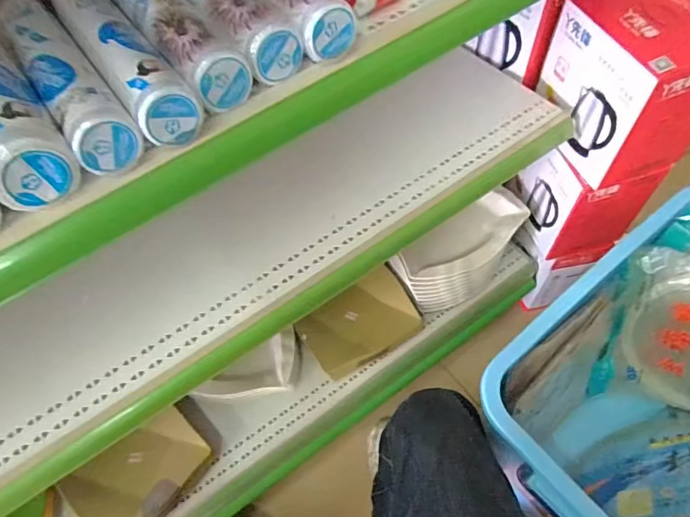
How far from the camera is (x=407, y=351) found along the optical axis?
3.181 ft

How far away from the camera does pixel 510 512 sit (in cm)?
47.3

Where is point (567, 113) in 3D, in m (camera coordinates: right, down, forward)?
(0.362, -0.230, 0.807)

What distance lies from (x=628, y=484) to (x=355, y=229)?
21.28 inches

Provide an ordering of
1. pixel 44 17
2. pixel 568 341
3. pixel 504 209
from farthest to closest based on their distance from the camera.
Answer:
pixel 504 209 > pixel 568 341 > pixel 44 17

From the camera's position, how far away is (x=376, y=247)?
26.69 inches

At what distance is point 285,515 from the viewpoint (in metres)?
0.895

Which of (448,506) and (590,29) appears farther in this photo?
(590,29)

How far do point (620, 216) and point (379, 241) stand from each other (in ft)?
1.769

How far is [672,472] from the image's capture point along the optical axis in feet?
2.102

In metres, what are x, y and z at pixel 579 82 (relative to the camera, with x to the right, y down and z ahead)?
(0.359, -0.265, 0.764)

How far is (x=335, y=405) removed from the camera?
91.3 centimetres

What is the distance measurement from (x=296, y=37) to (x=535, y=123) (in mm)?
508

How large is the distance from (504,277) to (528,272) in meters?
0.066

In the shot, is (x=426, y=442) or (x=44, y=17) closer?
(x=44, y=17)

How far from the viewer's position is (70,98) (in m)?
0.353

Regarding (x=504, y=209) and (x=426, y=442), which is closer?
(x=426, y=442)

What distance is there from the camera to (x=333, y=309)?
96.6 centimetres

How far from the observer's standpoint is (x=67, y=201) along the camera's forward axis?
1.193ft

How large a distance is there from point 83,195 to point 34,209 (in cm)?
3.4

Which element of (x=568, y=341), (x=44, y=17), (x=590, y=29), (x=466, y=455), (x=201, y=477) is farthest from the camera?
(x=201, y=477)

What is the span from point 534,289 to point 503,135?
0.447 metres

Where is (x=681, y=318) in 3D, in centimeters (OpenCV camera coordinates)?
(48.6, 9.0, 68.8)
